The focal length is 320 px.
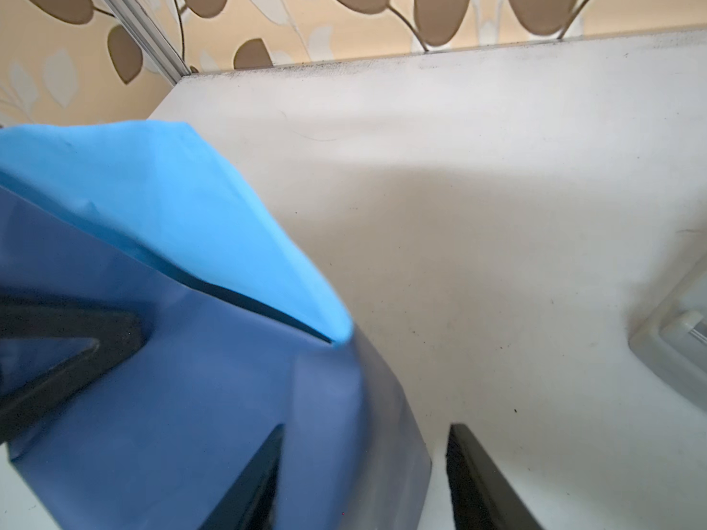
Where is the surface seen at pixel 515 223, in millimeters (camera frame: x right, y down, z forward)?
(130, -31, 251)

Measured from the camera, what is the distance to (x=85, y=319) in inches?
4.95

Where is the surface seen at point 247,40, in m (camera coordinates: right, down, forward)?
(-0.177, -0.354, 0.545)

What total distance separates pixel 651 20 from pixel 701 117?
14.9cm

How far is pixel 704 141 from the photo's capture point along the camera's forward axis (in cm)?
22.7

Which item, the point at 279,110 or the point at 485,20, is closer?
the point at 485,20

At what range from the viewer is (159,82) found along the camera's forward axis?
66.1cm

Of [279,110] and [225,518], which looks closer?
[225,518]

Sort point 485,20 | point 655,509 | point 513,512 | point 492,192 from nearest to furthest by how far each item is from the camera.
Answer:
1. point 513,512
2. point 655,509
3. point 492,192
4. point 485,20

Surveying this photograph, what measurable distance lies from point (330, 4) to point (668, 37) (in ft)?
1.273

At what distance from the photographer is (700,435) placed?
159mm

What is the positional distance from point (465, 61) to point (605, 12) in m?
0.146

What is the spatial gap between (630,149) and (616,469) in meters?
0.222

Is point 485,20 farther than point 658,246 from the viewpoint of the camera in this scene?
Yes

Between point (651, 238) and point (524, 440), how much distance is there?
0.157 m

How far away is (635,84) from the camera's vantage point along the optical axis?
272mm

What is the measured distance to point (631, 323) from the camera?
19.2 centimetres

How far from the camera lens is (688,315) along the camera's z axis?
150 mm

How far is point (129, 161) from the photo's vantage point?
89 millimetres

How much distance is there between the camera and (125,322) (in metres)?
0.135

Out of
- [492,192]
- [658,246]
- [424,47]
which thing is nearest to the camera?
[658,246]

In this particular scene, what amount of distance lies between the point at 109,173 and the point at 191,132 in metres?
0.036

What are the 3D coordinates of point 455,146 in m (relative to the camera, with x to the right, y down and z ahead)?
(0.102, -0.110, 0.311)
